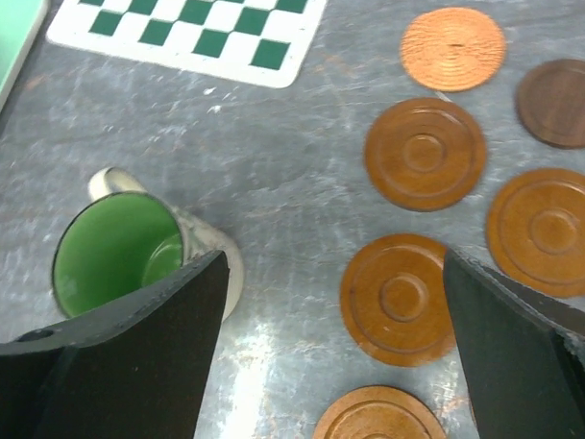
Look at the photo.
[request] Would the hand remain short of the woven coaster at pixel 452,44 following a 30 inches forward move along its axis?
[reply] No.
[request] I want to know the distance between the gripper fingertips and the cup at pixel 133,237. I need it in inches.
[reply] 10.5 inches.
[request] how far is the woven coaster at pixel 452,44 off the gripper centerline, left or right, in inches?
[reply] Right: 4.5 inches.
